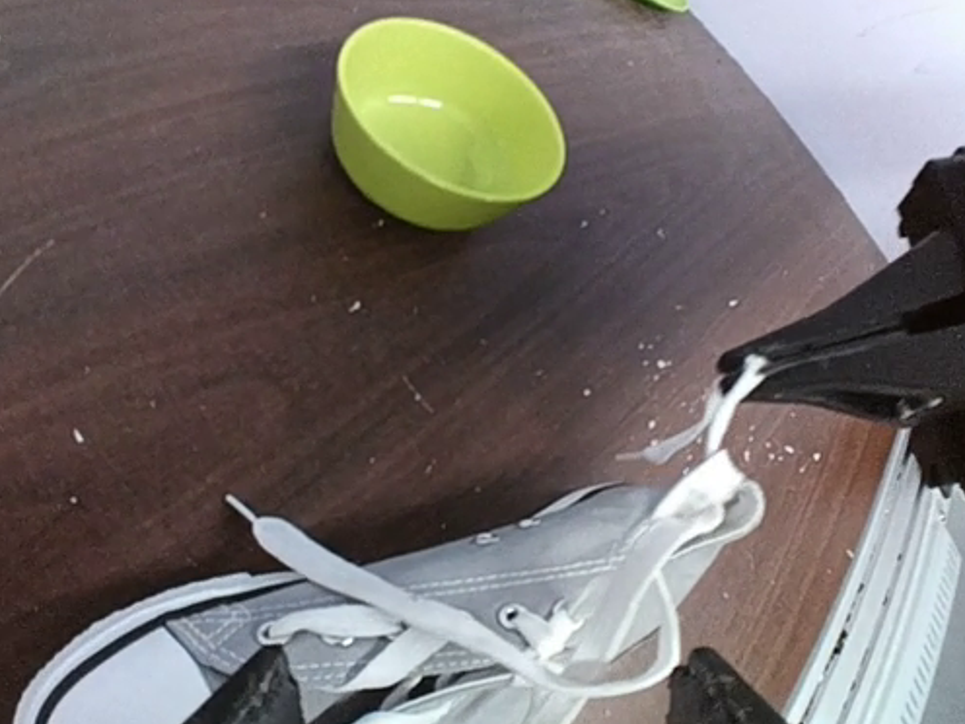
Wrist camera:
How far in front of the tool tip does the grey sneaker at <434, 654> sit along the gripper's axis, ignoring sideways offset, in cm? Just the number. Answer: 4.7
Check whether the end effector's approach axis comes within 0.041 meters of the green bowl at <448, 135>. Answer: No.
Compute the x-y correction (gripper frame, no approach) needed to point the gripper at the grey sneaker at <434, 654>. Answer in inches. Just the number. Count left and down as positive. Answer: +0.5, +2.0
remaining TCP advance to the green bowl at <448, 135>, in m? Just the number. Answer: 0.274
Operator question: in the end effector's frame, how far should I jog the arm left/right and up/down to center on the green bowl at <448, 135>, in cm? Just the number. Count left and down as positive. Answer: +2.0, -5.1
